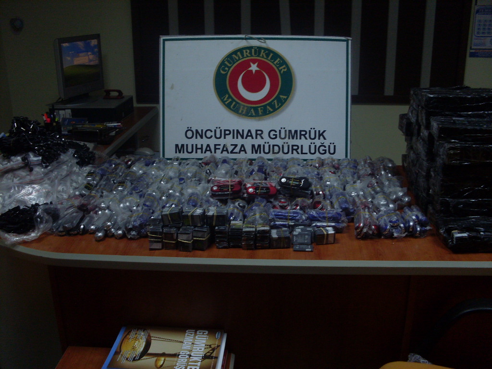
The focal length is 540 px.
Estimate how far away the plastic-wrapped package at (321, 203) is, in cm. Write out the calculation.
Opposite edges: (311, 203), (330, 203)
Physical size ≈ 6.0 cm
Size in pixels = 330 − 311 = 19 px
Depth = focal length × physical size ÷ size in pixels = 540 × 6.0 ÷ 19 = 170.5 cm
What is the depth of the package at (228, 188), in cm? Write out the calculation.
Opposite edges: (210, 188), (242, 189)
Physical size ≈ 10.0 cm
Size in pixels = √((242 − 210)² + (189 − 188)²) = 32 px
Depth = focal length × physical size ÷ size in pixels = 540 × 10.0 ÷ 32 = 168.8 cm
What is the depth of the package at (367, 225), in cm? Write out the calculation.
Opposite edges: (365, 207), (365, 238)
Physical size ≈ 8.6 cm
Size in pixels = 238 − 207 = 31 px
Depth = focal length × physical size ÷ size in pixels = 540 × 8.6 ÷ 31 = 149.8 cm
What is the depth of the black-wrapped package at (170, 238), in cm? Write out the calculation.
Opposite edges: (170, 226), (169, 249)
Physical size ≈ 6.3 cm
Size in pixels = √((170 − 169)² + (249 − 226)²) = 23 px
Depth = focal length × physical size ÷ size in pixels = 540 × 6.3 ÷ 23 = 147.9 cm
